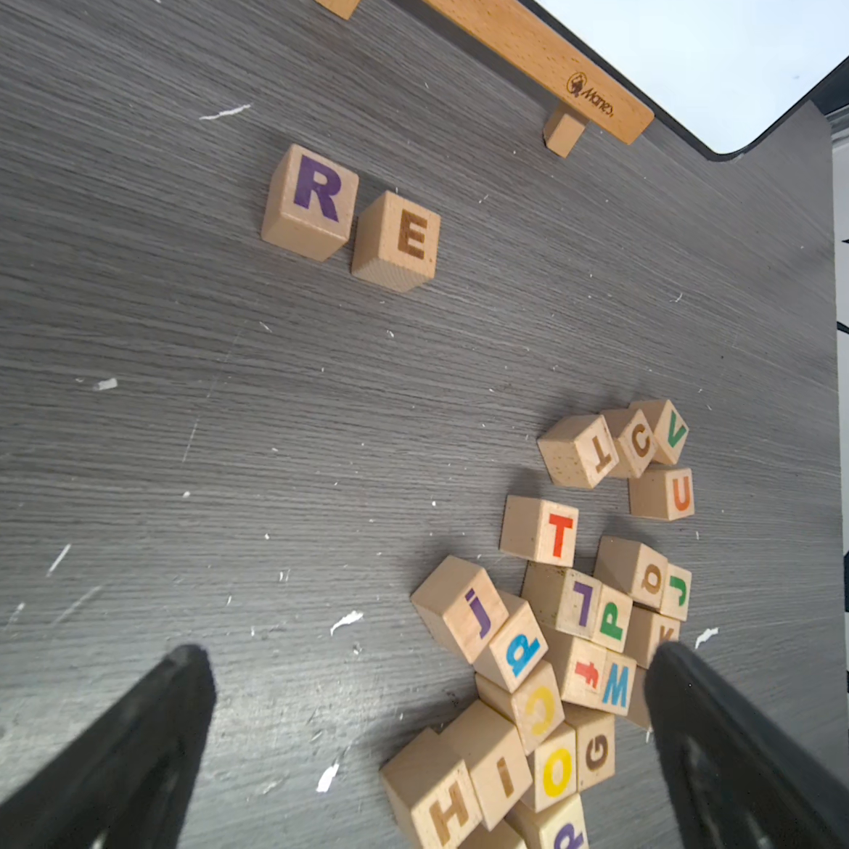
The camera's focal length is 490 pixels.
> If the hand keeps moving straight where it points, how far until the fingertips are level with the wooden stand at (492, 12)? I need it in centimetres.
21.1 centimetres.
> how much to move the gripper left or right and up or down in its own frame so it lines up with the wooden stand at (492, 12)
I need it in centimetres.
Right: 3.5 centimetres, then up: 13.5 centimetres.
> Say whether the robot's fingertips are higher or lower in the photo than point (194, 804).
Higher.
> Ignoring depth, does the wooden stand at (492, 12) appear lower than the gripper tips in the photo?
No.
